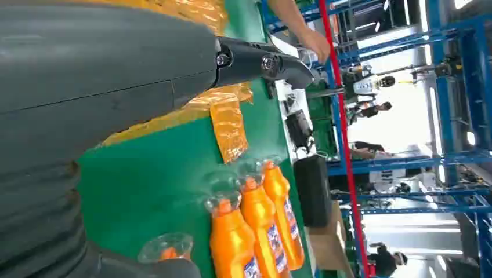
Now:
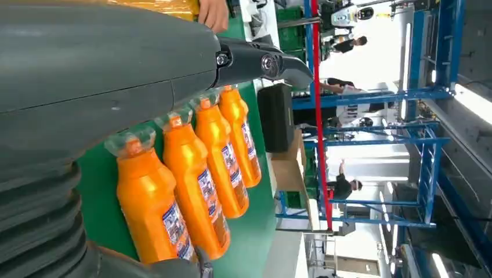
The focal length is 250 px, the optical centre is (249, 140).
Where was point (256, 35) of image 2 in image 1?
[289, 110]
